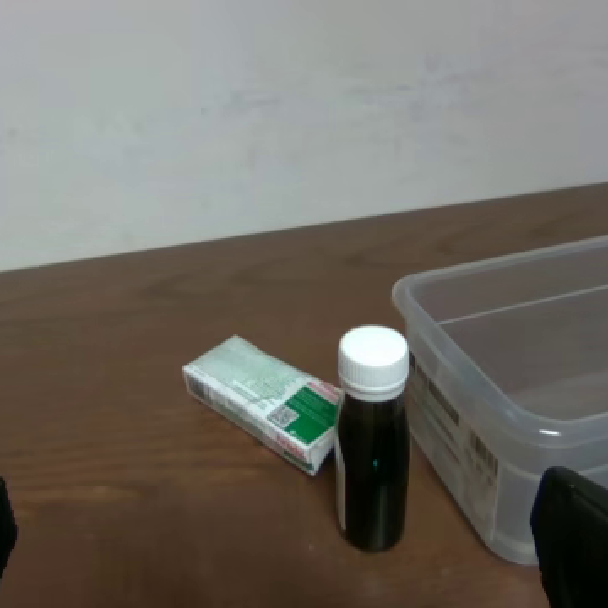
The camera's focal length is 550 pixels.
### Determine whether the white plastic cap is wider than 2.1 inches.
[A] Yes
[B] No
B

